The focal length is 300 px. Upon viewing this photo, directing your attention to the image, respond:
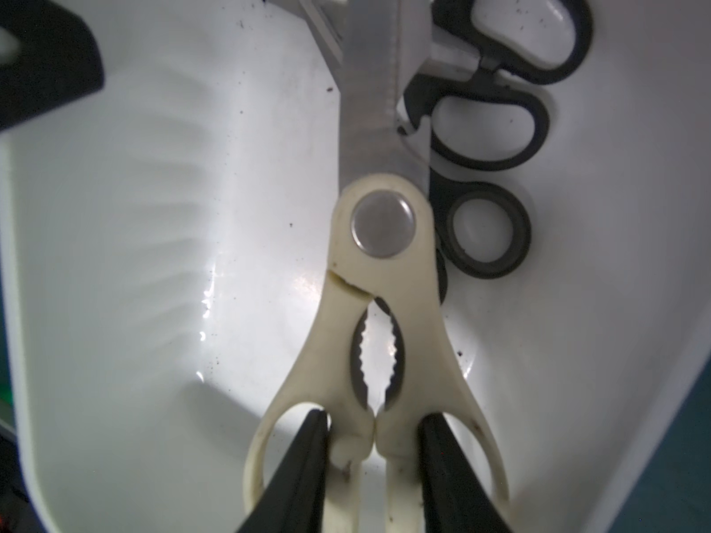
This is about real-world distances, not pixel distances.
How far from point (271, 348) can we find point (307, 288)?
35 mm

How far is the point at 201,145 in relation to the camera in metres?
0.131

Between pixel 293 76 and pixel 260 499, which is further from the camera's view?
pixel 293 76

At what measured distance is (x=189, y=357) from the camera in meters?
0.156

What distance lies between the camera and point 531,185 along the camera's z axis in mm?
115

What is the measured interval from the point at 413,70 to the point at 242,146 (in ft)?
0.269

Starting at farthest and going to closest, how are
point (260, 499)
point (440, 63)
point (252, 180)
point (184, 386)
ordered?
point (184, 386), point (252, 180), point (440, 63), point (260, 499)

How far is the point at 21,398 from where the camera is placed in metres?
0.103

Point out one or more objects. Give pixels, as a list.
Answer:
- cream-handled scissors (382,286)

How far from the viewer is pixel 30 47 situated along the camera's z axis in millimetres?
60

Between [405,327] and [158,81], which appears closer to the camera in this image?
[405,327]

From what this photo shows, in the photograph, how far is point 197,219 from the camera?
0.140 meters

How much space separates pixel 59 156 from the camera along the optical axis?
9.2 cm

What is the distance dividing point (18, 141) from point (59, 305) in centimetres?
5.1

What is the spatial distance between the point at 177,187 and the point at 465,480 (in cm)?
14.3

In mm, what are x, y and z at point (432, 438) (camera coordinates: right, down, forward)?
(20, 42, 78)

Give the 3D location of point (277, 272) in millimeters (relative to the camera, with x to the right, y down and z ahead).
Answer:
(-36, 2, 138)

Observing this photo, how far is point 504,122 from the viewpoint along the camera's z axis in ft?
0.354
